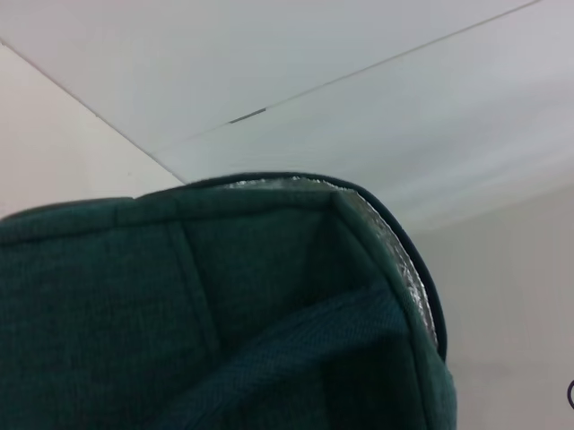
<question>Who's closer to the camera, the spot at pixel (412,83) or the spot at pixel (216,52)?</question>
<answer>spot at pixel (216,52)</answer>
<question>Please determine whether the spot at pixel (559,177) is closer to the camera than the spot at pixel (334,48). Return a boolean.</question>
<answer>False</answer>
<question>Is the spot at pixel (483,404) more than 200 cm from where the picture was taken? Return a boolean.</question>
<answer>False</answer>
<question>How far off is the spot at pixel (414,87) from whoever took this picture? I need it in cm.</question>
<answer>64.8</answer>
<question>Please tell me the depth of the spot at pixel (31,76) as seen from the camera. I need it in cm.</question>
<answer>42.6</answer>
